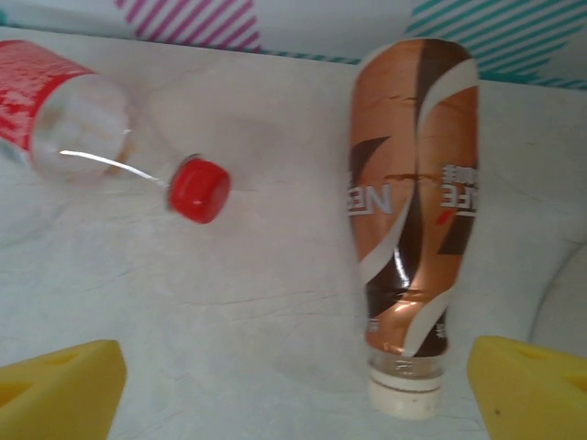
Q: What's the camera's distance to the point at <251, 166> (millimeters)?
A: 213 millimeters.
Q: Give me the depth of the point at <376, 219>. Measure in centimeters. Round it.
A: 16 centimeters.
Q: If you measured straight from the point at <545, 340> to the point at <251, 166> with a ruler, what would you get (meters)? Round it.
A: 0.18 meters.
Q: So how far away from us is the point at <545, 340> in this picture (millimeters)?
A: 171 millimeters.
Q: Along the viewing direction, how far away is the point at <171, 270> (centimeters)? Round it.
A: 20 centimeters.
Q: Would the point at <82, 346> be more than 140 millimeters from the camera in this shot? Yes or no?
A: No.
